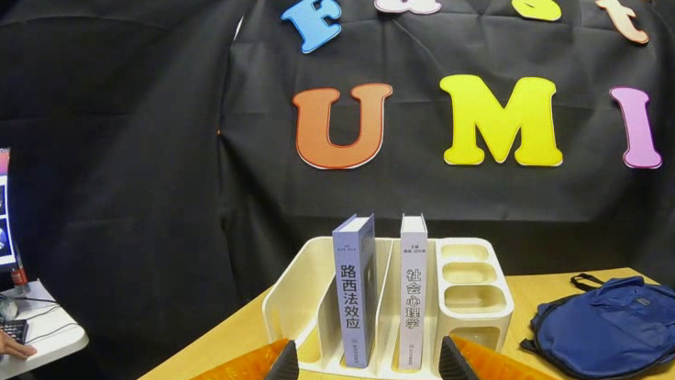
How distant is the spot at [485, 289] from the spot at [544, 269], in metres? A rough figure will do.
0.51
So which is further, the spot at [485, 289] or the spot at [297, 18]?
spot at [297, 18]
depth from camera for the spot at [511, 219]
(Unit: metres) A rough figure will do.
0.69
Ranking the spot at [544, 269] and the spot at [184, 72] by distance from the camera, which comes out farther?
spot at [184, 72]
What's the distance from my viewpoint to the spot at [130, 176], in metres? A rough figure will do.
0.66
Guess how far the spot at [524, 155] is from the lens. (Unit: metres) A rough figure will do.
0.69
